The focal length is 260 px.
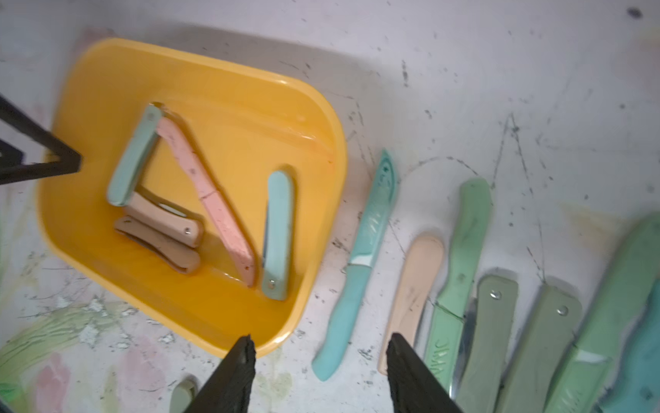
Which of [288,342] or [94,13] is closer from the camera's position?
[288,342]

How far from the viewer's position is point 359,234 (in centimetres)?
19.8

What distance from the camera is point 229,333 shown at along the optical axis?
0.551ft

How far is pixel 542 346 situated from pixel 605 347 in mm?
33

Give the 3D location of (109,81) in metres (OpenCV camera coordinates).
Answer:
(-0.197, -0.103, 0.218)

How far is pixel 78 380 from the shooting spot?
26.2cm

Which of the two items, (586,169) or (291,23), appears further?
(291,23)

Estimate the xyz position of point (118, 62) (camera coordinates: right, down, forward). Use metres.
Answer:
(-0.179, -0.114, 0.208)

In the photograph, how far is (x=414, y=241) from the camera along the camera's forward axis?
188mm

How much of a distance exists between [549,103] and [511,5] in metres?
0.07

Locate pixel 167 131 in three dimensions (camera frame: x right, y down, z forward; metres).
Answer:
(-0.154, -0.065, 0.234)

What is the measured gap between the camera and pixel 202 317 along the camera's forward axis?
0.17 metres

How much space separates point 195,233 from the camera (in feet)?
0.74

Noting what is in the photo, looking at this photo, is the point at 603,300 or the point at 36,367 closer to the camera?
the point at 603,300

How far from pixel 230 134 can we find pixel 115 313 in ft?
0.69

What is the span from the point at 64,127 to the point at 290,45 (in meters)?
0.20

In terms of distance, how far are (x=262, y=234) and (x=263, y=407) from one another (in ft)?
0.44

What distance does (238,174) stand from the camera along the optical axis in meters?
0.23

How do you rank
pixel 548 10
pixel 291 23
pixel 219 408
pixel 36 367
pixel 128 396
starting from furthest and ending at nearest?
pixel 36 367
pixel 128 396
pixel 291 23
pixel 548 10
pixel 219 408

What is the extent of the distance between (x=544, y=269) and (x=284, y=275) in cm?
18.0

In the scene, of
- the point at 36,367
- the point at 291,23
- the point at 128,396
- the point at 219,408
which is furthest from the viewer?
the point at 36,367

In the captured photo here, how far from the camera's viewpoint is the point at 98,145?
0.23 metres

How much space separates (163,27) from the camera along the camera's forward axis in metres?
0.26
